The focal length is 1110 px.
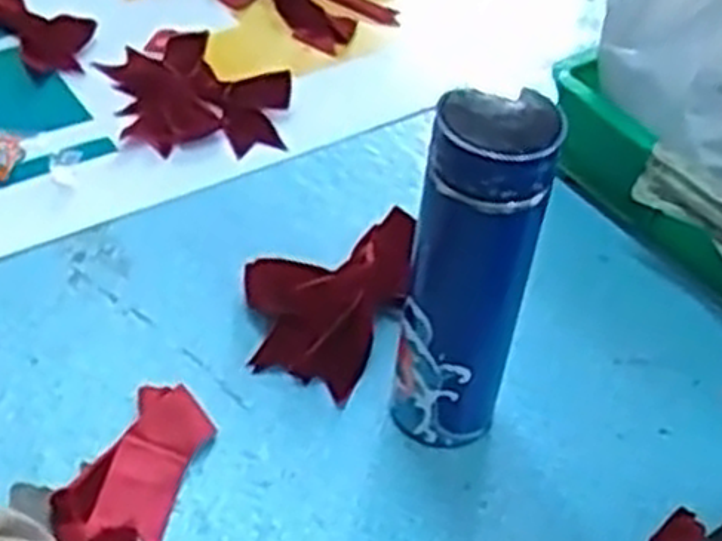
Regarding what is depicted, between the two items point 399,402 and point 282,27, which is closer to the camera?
point 399,402

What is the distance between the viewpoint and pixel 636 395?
0.70m

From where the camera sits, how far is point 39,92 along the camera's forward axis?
2.881 ft

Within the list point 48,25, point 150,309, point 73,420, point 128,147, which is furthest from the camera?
point 48,25

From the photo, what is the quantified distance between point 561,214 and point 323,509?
0.31 meters

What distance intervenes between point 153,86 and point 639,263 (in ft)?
1.31

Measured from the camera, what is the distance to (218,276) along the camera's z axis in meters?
0.75

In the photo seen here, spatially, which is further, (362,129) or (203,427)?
(362,129)

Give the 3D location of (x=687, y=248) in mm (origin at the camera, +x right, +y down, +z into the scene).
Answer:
(224, -15, 758)

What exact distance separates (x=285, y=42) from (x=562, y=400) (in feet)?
1.40

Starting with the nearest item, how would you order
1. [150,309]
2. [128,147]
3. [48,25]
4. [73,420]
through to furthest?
[73,420], [150,309], [128,147], [48,25]

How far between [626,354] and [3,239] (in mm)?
428

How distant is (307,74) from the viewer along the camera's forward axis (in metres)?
0.91

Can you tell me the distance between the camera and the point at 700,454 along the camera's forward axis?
0.66 meters

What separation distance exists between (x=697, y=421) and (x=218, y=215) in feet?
1.17

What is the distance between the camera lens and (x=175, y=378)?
684 millimetres

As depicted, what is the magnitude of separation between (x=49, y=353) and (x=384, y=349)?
0.21m

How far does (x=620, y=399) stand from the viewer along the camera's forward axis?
2.284 feet

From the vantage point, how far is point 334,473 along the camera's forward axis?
645mm

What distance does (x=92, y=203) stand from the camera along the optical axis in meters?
0.79

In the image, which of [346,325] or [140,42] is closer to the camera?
[346,325]

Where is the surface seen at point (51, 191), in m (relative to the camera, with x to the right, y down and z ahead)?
(-0.220, -0.056, 0.790)

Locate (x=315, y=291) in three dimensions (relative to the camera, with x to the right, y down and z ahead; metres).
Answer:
(-0.029, 0.013, 0.709)
